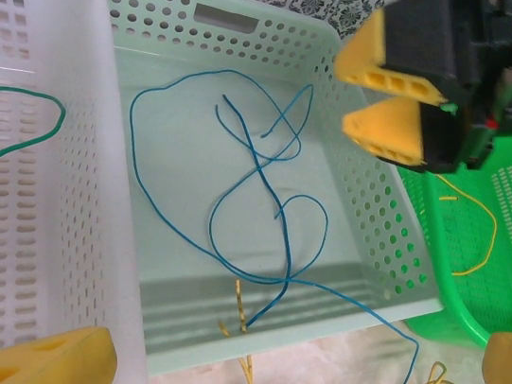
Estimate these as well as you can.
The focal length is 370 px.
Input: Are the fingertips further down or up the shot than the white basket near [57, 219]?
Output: down
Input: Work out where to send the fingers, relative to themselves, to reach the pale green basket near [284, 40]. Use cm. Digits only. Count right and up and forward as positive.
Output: (-1.8, 6.4, 39.7)
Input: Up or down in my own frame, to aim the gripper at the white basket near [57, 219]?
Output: down
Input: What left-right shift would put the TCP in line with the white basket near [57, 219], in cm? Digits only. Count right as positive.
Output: -16.7
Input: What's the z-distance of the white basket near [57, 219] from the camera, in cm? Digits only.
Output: 25.4
